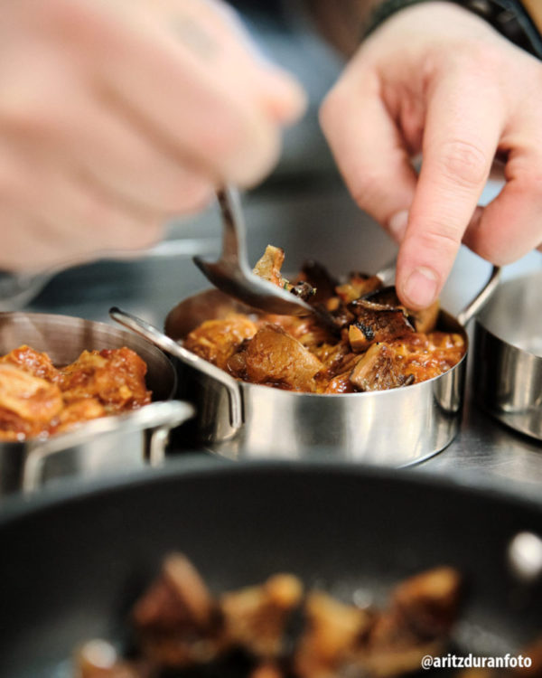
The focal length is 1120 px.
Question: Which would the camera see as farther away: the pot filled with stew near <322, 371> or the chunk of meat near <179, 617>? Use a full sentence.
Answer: Between the pot filled with stew near <322, 371> and the chunk of meat near <179, 617>, the greater distance from the camera belongs to the pot filled with stew.

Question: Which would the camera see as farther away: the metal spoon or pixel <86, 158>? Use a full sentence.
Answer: Between the metal spoon and pixel <86, 158>, the greater distance from the camera belongs to the metal spoon.

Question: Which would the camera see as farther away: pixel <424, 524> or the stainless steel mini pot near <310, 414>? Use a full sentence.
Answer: Between pixel <424, 524> and the stainless steel mini pot near <310, 414>, the greater distance from the camera belongs to the stainless steel mini pot near <310, 414>.

